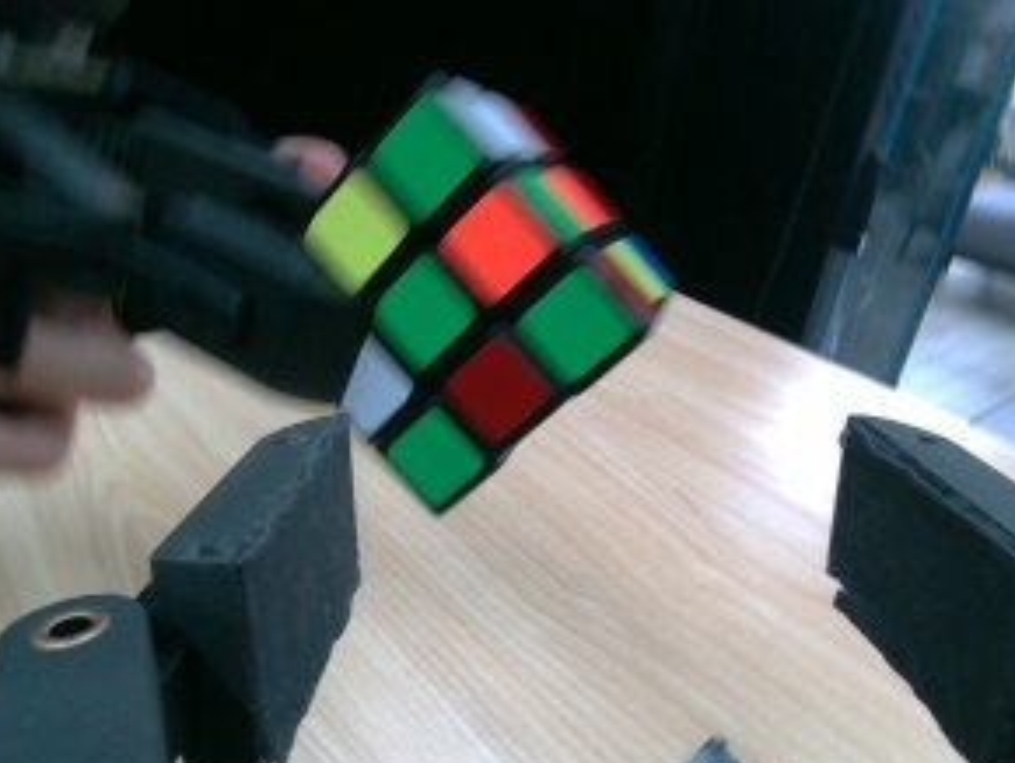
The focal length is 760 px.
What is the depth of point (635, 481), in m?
0.386
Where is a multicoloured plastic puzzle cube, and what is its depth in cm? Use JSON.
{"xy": [488, 253], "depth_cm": 12.7}
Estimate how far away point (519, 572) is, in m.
0.314
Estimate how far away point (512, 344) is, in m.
0.131
